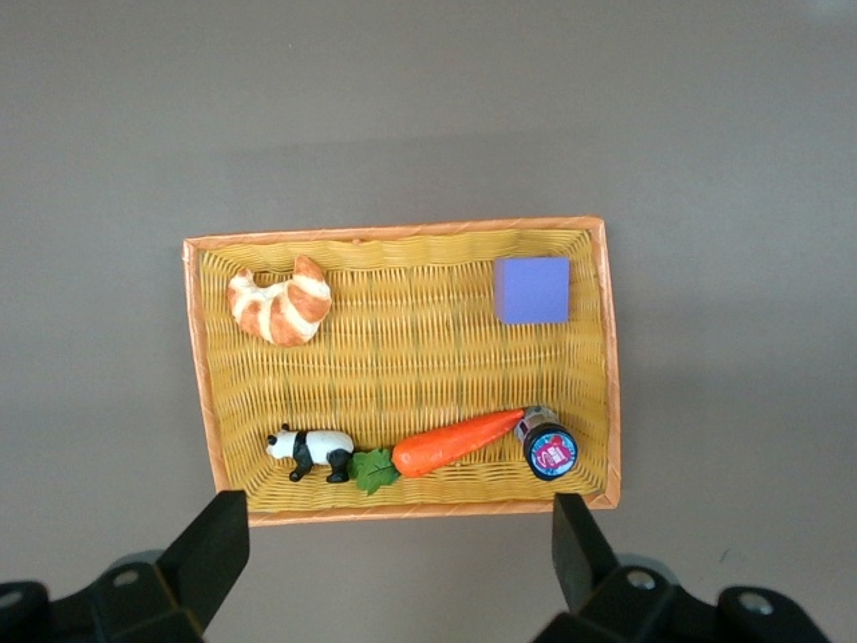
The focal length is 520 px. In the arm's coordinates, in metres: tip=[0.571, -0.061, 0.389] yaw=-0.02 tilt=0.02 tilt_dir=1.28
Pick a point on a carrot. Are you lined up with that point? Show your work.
Carrot: at (421, 454)
Spot straight below the gripper: (421, 361)
Gap right in the picture ≈ -0.002 m
Gap up in the picture ≈ -0.092 m
Picture right, in the arm's axes = (cos(yaw), sin(yaw)) = (cos(-0.02), sin(-0.02)) = (1.000, -0.020)
Picture up, in the arm's axes = (-sin(yaw), cos(yaw)) = (0.020, 1.000)
Move = gap right * picture right + gap up * picture up = -0.002 * (1.000, -0.020) + (-0.092) * (0.020, 1.000) = (-0.004, -0.092) m
Goal = tip + move = (0.571, -0.061) + (-0.004, -0.092) = (0.567, -0.153) m
Length of the move = sqrt((-0.004)^2 + (-0.092)^2) = 0.092 m
Lined up (within 0.02 m)? 0.092 >= 0.02, so no
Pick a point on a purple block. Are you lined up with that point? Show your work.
Purple block: at (530, 284)
Spot straight below the gripper: (421, 361)
Gap right in the picture ≈ 0.103 m
Gap up in the picture ≈ 0.078 m
Picture right, in the arm's axes = (cos(yaw), sin(yaw)) = (cos(-0.02), sin(-0.02)) = (1.000, -0.020)
Picture up, in the arm's axes = (-sin(yaw), cos(yaw)) = (0.020, 1.000)
Move = gap right * picture right + gap up * picture up = 0.103 * (1.000, -0.020) + 0.078 * (0.020, 1.000) = (0.105, 0.076) m
Goal = tip + move = (0.571, -0.061) + (0.105, 0.076) = (0.676, 0.015) m
Length of the move = sqrt(0.105^2 + 0.076^2) = 0.130 m
Lined up (within 0.02 m)? 0.130 >= 0.02, so no
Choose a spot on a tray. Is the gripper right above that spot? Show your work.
Tray: at (411, 354)
Spot straight below the gripper: (421, 361)
Gap right in the picture ≈ -0.011 m
Gap up in the picture ≈ 0.008 m
Picture right, in the arm's axes = (cos(yaw), sin(yaw)) = (cos(-0.02), sin(-0.02)) = (1.000, -0.020)
Picture up, in the arm's axes = (-sin(yaw), cos(yaw)) = (0.020, 1.000)
Move = gap right * picture right + gap up * picture up = -0.011 * (1.000, -0.020) + 0.008 * (0.020, 1.000) = (-0.011, 0.008) m
Goal = tip + move = (0.571, -0.061) + (-0.011, 0.008) = (0.560, -0.053) m
Length of the move = sqrt((-0.011)^2 + 0.008^2) = 0.014 m
Lined up (within 0.02 m)? 0.014 < 0.02, so yes
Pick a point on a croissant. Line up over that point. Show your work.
Croissant: at (284, 314)
Spot straight below the gripper: (421, 361)
Gap right in the picture ≈ -0.130 m
Gap up in the picture ≈ 0.054 m
Picture right, in the arm's axes = (cos(yaw), sin(yaw)) = (cos(-0.02), sin(-0.02)) = (1.000, -0.020)
Picture up, in the arm's axes = (-sin(yaw), cos(yaw)) = (0.020, 1.000)
Move = gap right * picture right + gap up * picture up = -0.130 * (1.000, -0.020) + 0.054 * (0.020, 1.000) = (-0.129, 0.057) m
Goal = tip + move = (0.571, -0.061) + (-0.129, 0.057) = (0.442, -0.004) m
Length of the move = sqrt((-0.129)^2 + 0.057^2) = 0.141 m
Lined up before moving (within 0.02 m)? 0.141 >= 0.02, so no
